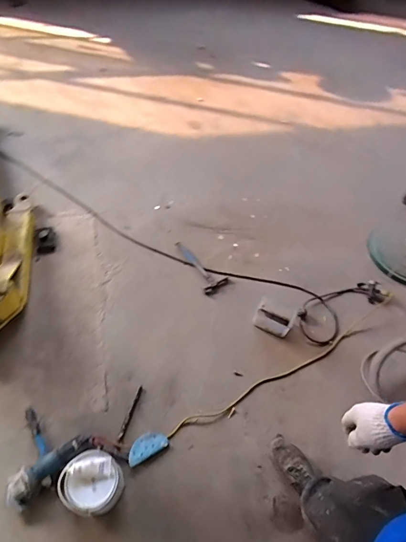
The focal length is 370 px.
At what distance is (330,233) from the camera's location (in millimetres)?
1634

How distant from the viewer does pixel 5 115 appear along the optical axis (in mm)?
2126

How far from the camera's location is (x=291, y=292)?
154.7cm

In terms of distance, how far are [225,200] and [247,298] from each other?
59.5cm

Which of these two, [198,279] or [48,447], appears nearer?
[48,447]

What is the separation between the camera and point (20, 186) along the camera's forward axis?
72.74 inches

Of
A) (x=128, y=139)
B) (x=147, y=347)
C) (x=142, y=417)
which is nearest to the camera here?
(x=142, y=417)

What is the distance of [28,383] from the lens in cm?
129.7

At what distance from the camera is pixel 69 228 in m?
1.719

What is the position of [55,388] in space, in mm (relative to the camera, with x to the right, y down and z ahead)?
(-513, 410, 1299)

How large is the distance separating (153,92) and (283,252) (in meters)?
1.411

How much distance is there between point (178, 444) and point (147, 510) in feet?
0.679

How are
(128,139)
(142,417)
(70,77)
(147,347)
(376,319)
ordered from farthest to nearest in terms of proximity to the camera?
(70,77) → (128,139) → (376,319) → (147,347) → (142,417)

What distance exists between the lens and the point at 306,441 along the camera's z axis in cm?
127.2

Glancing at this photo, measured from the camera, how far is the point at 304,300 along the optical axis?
1.536 metres

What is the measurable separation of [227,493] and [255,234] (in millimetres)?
1018

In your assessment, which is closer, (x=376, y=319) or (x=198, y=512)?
(x=198, y=512)

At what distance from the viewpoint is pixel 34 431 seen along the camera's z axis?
1243mm

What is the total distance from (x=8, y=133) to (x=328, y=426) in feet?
7.349

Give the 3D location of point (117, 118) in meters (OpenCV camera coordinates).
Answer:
(-0.517, -0.918, 2.253)

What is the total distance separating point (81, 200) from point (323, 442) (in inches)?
57.12

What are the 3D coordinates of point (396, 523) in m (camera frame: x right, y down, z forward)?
(0.269, 0.350, 0.519)

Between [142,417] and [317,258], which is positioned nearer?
[142,417]
